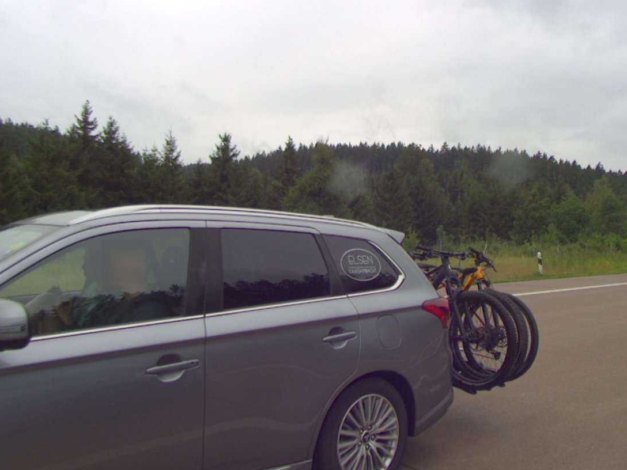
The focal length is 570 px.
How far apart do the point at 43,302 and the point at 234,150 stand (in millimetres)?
58042

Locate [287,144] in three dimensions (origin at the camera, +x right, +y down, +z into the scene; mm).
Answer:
(-2801, -9441, 62387)

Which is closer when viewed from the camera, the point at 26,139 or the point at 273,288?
the point at 273,288

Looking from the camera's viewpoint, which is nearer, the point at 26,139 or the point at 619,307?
the point at 619,307

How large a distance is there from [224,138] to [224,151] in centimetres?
127

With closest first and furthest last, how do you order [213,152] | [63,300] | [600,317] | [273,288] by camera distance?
[273,288] < [63,300] < [600,317] < [213,152]

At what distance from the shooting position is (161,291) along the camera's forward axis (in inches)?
160

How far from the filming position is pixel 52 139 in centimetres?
4611

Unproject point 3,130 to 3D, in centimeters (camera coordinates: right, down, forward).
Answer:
(-2061, -668, 3897)

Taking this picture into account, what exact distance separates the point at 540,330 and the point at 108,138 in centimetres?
5122

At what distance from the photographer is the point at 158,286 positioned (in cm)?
409

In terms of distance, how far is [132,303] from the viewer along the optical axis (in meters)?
4.00

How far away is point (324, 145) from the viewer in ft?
165

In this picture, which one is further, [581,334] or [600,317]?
[600,317]

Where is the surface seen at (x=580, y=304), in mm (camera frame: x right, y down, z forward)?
(6121, 1536, 12876)

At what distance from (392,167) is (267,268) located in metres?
71.5

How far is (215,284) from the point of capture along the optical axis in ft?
10.7

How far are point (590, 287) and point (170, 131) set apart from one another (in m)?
45.6

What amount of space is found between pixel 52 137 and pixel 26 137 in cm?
184

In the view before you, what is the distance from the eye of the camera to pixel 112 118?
2131 inches

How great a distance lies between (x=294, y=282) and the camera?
3.46 m

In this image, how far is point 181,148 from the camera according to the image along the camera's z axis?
5575cm

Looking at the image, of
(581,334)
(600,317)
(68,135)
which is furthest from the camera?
(68,135)
